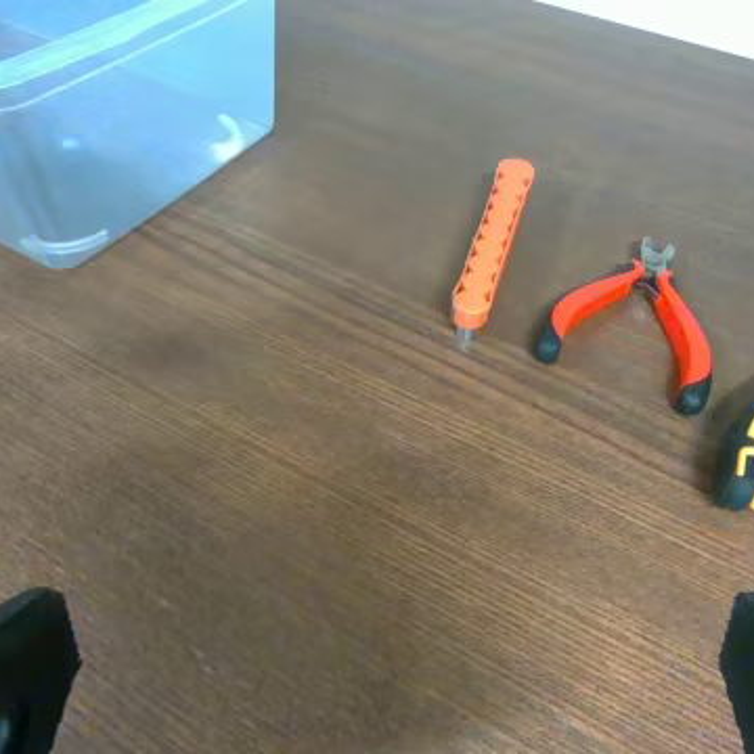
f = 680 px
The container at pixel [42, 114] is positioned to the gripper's left.
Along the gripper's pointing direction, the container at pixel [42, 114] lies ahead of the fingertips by 205 mm.
